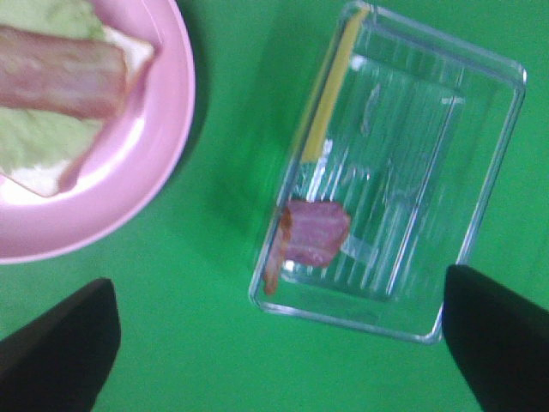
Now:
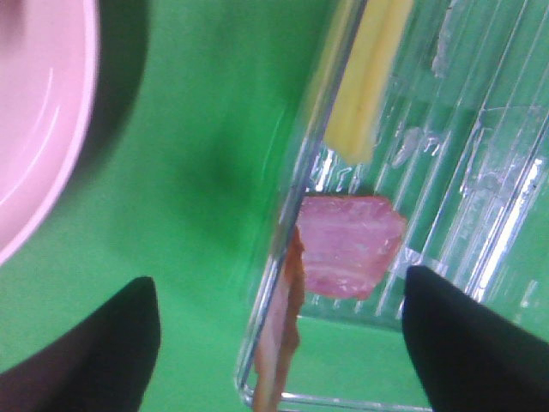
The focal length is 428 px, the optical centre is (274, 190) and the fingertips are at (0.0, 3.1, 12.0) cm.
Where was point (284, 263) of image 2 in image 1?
[280, 221]
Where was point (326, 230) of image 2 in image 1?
[302, 222]
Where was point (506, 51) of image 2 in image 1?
[402, 123]
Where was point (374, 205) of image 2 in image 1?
[331, 207]
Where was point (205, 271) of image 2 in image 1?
[227, 246]
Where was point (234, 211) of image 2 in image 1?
[247, 209]
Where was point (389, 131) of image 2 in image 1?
[339, 164]
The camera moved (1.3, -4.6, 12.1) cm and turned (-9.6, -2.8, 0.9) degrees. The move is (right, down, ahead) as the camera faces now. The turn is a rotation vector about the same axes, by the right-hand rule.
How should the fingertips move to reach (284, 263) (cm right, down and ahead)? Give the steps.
Match in image 1: (280, 221)
Lens distortion: small
Corrected for the turn = (280, 221) rotated by (9.6, 2.8, -0.9) degrees = (301, 149)
Disparity in y = 149 - 263 = -114 px
Pixels from centre = 149 - 190 = -41 px
Depth = (focal length * move down - pixels from centre * move ahead) / disparity = (428 * (-4.6) - (-41) * 12.1) / (-114) = (-1968.8 - (-496.1)) / (-114) = -1472.7 / (-114) = 12.9 cm
Right of the camera = (x - centre x) * depth / focal length = (284 - 274) * 12.9 / 428 = 0.3 cm
Down from the camera = (y - centre y) * depth / focal length = (263 - 190) * 12.9 / 428 = 2.2 cm
Offset = (right, down, depth) - fingertips = (0.3, 2.2, 12.9) - (0.0, 3.1, 12.0) = (0.3, -0.9, 0.9) cm
Between the fingers? maybe
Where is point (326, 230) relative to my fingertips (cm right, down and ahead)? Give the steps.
Match in image 1: (302, 222)
Lens distortion: small
Corrected for the turn = (302, 222) rotated by (9.6, 2.8, -0.9) degrees = (323, 149)
Disparity in y = 149 - 230 = -81 px
Pixels from centre = 149 - 190 = -41 px
Depth = (focal length * move down - pixels from centre * move ahead) / disparity = (428 * (-4.6) - (-41) * 12.1) / (-81) = (-1968.8 - (-496.1)) / (-81) = -1472.7 / (-81) = 18.2 cm
Right of the camera = (x - centre x) * depth / focal length = (326 - 274) * 18.2 / 428 = 2.2 cm
Down from the camera = (y - centre y) * depth / focal length = (230 - 190) * 18.2 / 428 = 1.7 cm
Offset = (right, down, depth) - fingertips = (2.2, 1.7, 18.2) - (0.0, 3.1, 12.0) = (2.2, -1.4, 6.2) cm
Between the fingers? no
